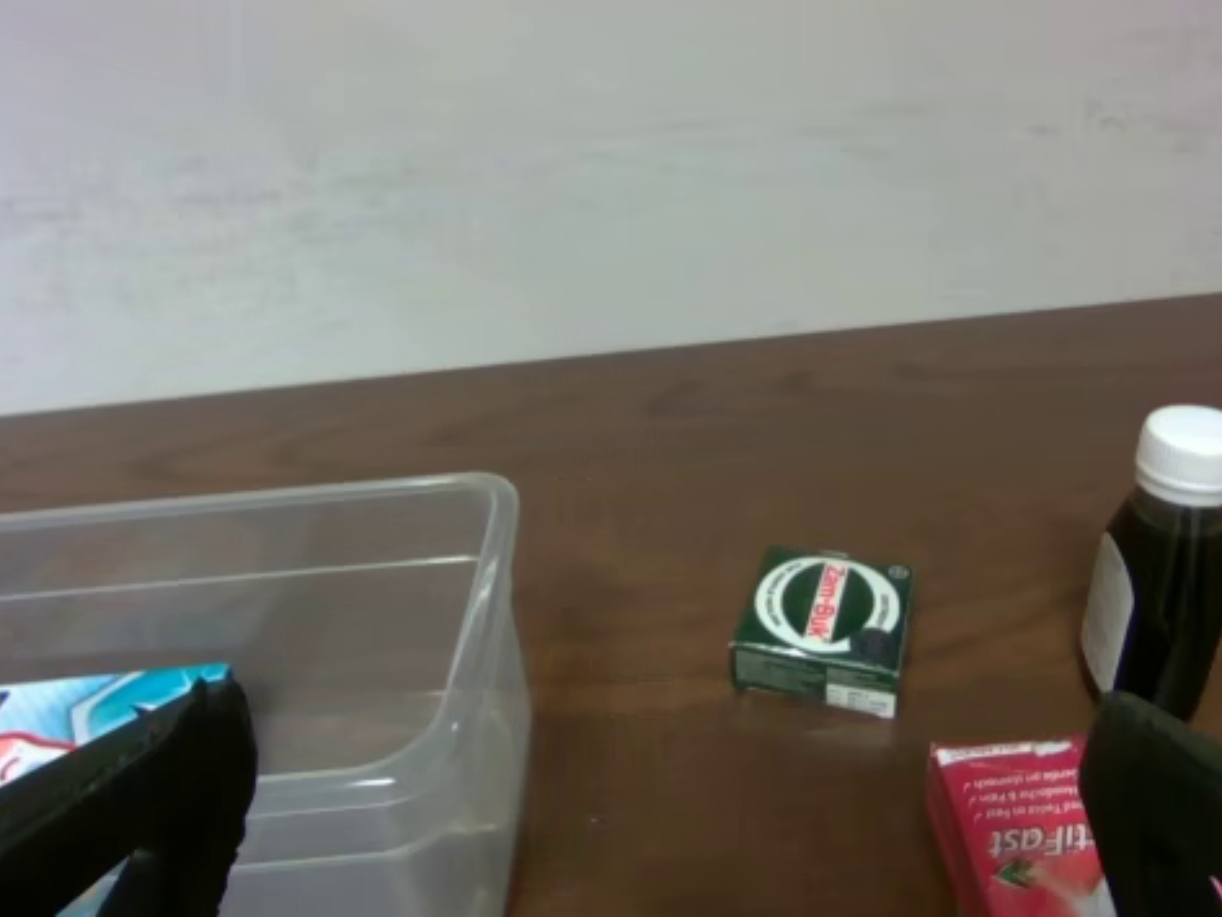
Question: Looking at this photo, what's the depth of the white cap? Measure in mm.
Answer: The camera is 247 mm from the white cap.

Question: So how far away from us is the small green box in this picture? Measure in mm.
Answer: The small green box sits about 321 mm away.

Question: Tell me the width of the small green box in the real world. Measure in mm.
Answer: Somewhere near 60 mm.

